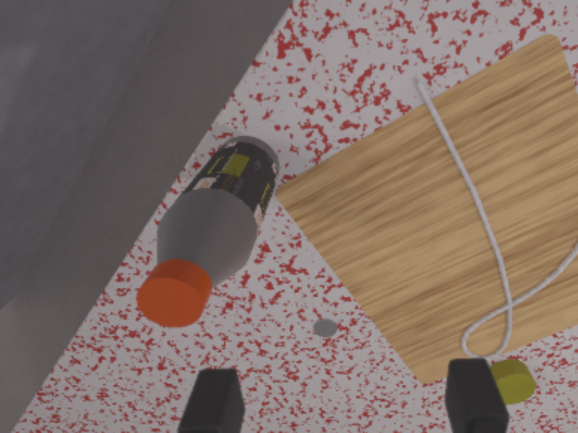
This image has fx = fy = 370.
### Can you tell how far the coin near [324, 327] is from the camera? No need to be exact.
approx. 40 cm

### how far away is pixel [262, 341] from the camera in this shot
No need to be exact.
approx. 43 cm

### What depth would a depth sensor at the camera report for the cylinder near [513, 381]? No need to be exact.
approx. 39 cm

